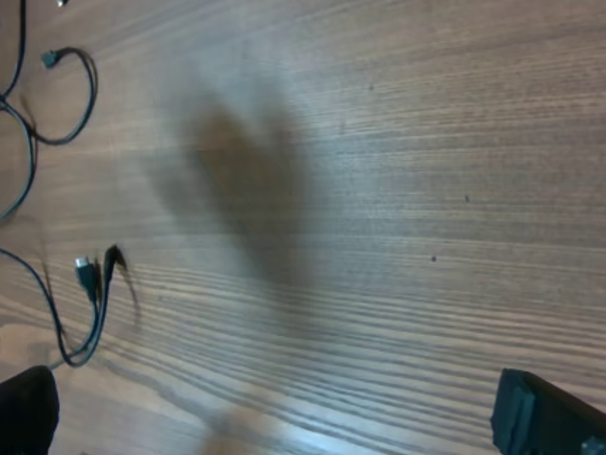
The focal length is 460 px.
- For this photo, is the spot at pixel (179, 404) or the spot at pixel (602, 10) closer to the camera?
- The spot at pixel (602, 10).
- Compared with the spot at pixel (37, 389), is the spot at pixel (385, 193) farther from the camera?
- Yes.
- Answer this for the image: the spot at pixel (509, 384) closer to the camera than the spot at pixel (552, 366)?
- Yes.
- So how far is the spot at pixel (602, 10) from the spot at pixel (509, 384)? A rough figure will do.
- Approximately 295 mm.
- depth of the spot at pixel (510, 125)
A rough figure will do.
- Approximately 313 mm.
